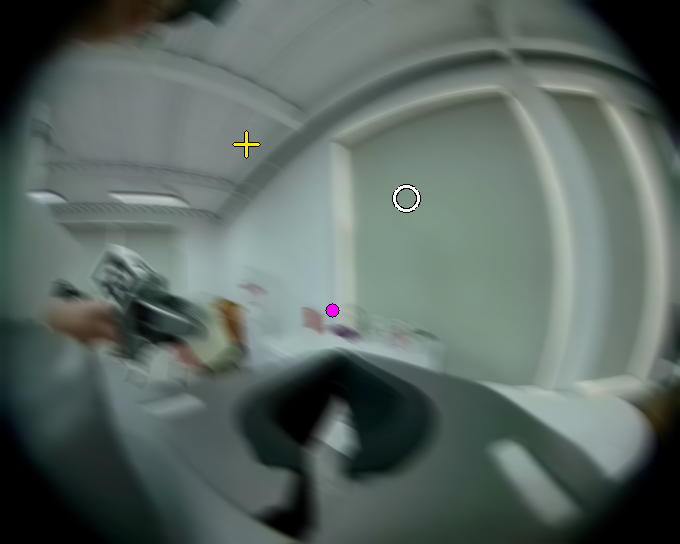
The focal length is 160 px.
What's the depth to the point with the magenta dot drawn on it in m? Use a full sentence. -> The point with the magenta dot drawn on it sits 1.3m from the camera.
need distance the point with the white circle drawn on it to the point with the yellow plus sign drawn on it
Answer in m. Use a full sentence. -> distance from the point with the white circle drawn on it to the point with the yellow plus sign drawn on it is roughly 2.1m
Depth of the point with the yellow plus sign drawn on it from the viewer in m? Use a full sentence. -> The depth of the point with the yellow plus sign drawn on it is 1.6m.
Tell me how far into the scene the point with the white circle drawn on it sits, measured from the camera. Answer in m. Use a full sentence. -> From the viewpoint of this photo, the point with the white circle drawn on it is 1.1m away.
